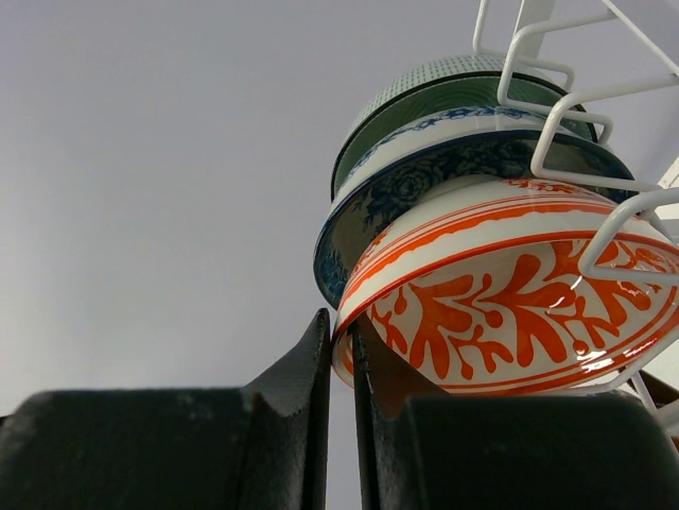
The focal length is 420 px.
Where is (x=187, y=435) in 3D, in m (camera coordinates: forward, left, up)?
(0.032, 0.012, -0.013)

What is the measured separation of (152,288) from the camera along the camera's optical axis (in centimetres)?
58.0

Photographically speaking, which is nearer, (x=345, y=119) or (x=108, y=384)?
(x=345, y=119)

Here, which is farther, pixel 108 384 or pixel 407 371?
pixel 108 384

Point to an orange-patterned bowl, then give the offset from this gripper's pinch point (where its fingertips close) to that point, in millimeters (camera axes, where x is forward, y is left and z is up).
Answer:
[520,309], offset (25, -74, -2)

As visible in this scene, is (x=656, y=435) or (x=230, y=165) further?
(x=230, y=165)

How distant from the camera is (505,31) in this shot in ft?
1.038

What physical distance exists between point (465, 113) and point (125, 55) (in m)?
0.344

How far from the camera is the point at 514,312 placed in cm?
17.6

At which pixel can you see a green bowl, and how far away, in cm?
[446, 91], 14.4 cm

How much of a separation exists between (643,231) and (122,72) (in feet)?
1.346

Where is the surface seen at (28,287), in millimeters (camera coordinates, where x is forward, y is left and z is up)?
(587, 456, -37)

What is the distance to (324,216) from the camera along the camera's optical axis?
0.471 meters

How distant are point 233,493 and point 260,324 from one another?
2.095 ft

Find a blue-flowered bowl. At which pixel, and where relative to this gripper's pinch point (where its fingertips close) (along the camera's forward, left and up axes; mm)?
(424, 186), offset (-13, -27, 42)

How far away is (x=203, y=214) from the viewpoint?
18.50 inches

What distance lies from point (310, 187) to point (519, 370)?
0.309 m

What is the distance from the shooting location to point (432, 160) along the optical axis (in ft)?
0.424

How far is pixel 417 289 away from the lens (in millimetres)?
181

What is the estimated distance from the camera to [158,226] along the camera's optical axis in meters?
0.487
